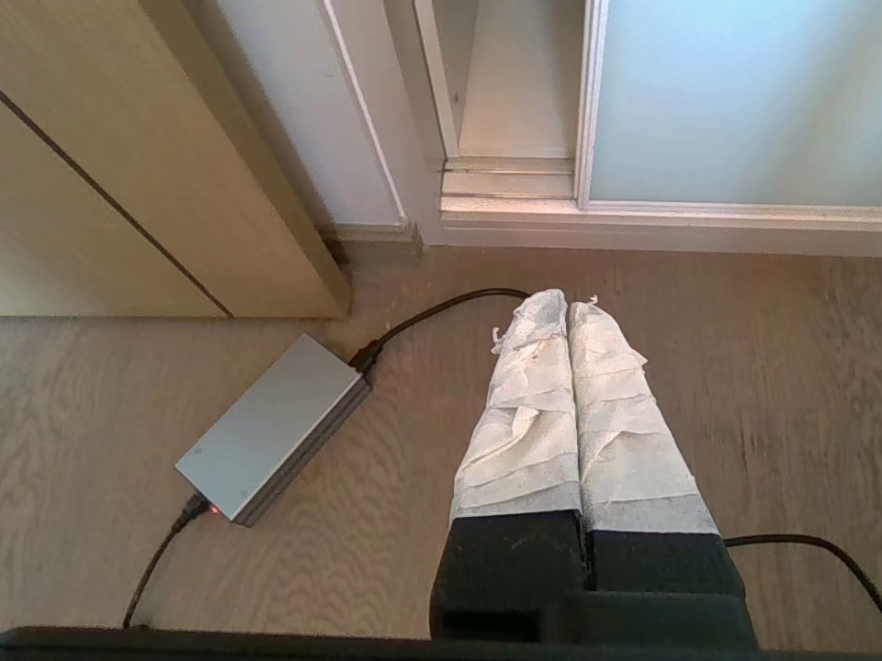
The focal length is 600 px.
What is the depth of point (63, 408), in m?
0.774
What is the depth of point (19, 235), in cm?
61.3
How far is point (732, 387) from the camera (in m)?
0.748
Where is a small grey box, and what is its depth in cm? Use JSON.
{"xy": [243, 462], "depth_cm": 67.2}
